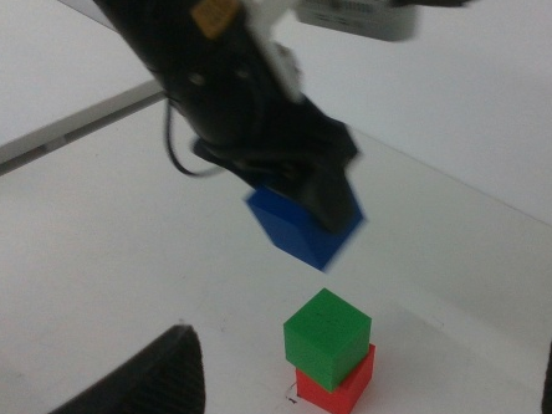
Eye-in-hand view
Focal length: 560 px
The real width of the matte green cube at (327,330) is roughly 6.5 centimetres.
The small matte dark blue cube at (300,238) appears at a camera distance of 34.3 centimetres.
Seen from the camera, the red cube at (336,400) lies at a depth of 47.2 centimetres.
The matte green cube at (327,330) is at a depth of 43.2 centimetres.
